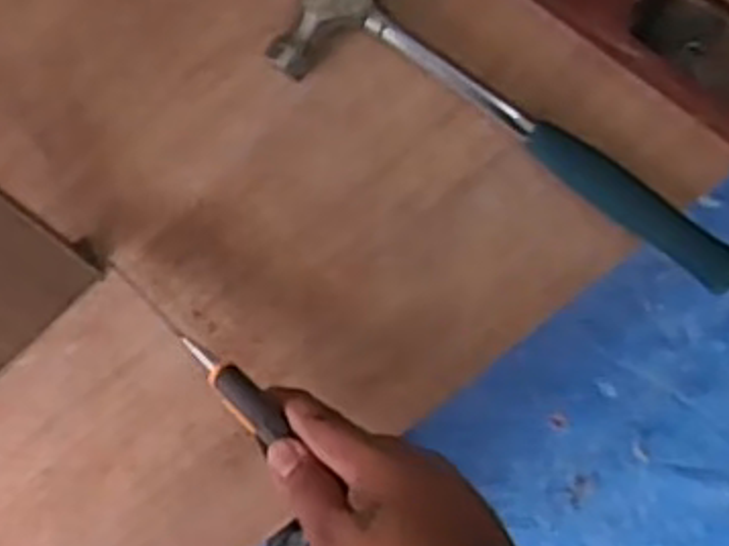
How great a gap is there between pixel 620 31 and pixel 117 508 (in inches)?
13.85

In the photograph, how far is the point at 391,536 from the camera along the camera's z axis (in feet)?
1.604

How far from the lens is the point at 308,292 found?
62.3cm

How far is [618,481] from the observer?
126.1cm

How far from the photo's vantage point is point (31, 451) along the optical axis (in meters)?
0.612

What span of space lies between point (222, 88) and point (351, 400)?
17.3 cm

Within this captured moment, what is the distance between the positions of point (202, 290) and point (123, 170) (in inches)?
2.94

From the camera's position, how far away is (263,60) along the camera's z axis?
610 mm

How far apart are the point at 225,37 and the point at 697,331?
0.796 meters

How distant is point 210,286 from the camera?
624 millimetres

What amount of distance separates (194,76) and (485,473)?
750 millimetres

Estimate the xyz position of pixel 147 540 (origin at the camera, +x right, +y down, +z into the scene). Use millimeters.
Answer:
(-112, 138, 615)

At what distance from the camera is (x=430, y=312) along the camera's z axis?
24.63 inches

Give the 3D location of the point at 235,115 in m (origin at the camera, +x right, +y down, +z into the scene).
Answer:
(-0.067, -0.081, 0.615)

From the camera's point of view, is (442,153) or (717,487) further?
(717,487)

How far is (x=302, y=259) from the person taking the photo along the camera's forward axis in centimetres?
62.2

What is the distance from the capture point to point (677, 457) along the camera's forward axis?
1258 mm

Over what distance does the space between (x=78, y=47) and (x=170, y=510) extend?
0.242m

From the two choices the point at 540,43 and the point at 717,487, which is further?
the point at 717,487

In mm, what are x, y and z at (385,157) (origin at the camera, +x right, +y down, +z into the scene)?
(11, -59, 623)
